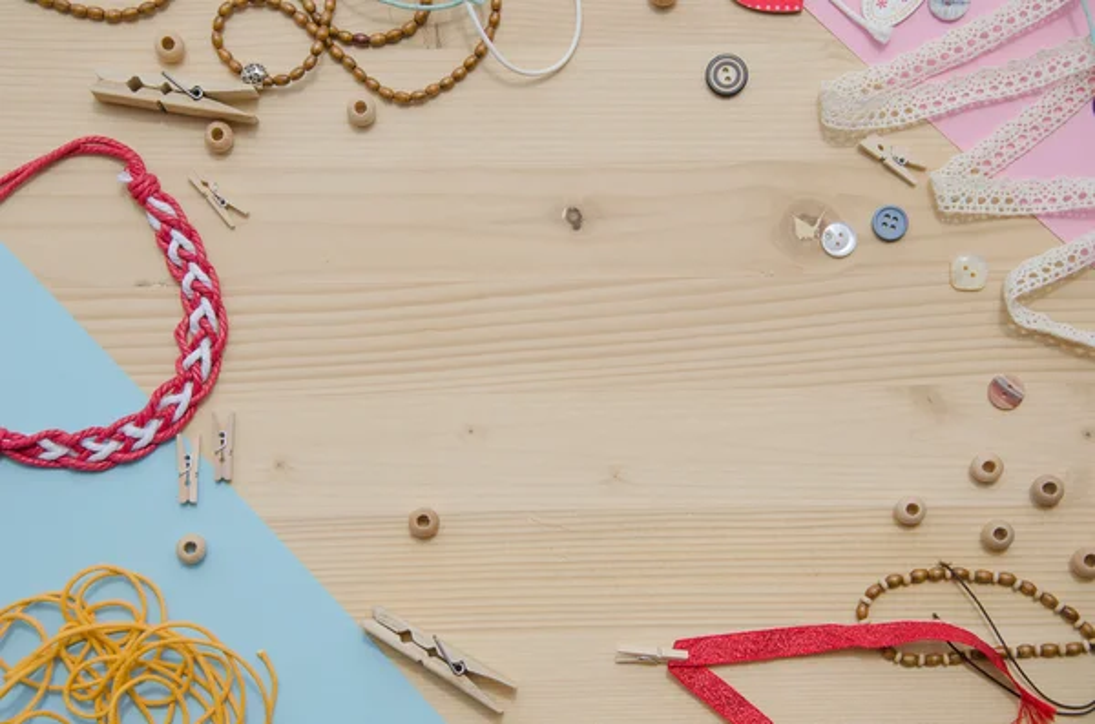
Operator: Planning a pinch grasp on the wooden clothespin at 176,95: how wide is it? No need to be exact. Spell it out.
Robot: fourteen millimetres
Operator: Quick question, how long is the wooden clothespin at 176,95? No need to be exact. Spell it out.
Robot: seventy-two millimetres
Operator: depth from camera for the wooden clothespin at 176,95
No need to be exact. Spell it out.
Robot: seven hundred fifty-eight millimetres
